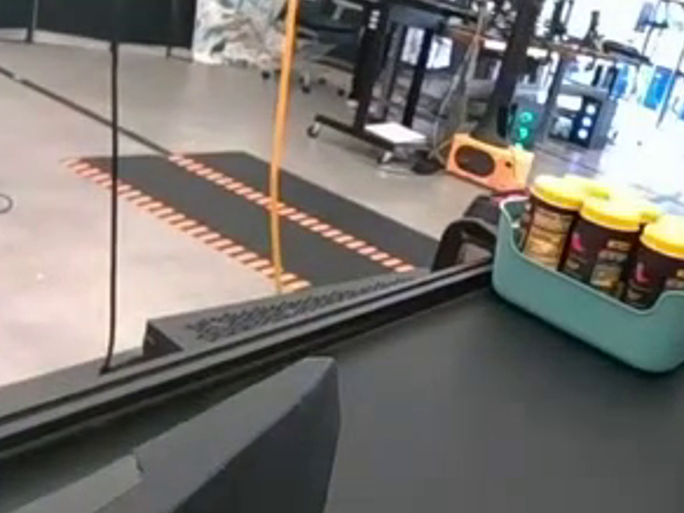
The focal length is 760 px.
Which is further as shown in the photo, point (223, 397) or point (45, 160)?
point (45, 160)

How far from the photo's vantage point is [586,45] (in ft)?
15.202

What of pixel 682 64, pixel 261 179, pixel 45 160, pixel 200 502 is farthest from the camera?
pixel 682 64

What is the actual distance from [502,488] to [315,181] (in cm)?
349.8

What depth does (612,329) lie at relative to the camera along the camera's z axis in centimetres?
58.4

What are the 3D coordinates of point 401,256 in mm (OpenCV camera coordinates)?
(254, 1, 3105)

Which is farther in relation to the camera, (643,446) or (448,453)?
(643,446)

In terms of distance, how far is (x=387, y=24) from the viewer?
432.3 centimetres

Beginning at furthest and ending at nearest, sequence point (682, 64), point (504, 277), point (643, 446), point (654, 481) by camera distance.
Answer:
point (682, 64) > point (504, 277) > point (643, 446) > point (654, 481)

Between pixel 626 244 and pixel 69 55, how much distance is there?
5182 millimetres

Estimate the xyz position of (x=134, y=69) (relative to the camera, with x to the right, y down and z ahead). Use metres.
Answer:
(-1.322, -1.234, 5.384)

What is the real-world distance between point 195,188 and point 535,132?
7.012 ft

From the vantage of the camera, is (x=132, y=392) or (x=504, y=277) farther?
(x=504, y=277)

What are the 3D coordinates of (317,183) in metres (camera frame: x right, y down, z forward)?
(-0.100, -0.354, 3.831)

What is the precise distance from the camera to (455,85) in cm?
439.2

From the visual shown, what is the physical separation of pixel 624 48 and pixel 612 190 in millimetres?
4577

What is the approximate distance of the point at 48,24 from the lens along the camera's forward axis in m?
5.240

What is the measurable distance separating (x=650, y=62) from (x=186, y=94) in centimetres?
299.3

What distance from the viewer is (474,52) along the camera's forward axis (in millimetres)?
4315

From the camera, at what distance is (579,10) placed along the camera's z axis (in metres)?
5.110

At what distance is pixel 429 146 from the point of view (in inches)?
174.85

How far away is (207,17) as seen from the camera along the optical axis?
586.7 centimetres

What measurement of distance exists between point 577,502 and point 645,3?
5209 millimetres
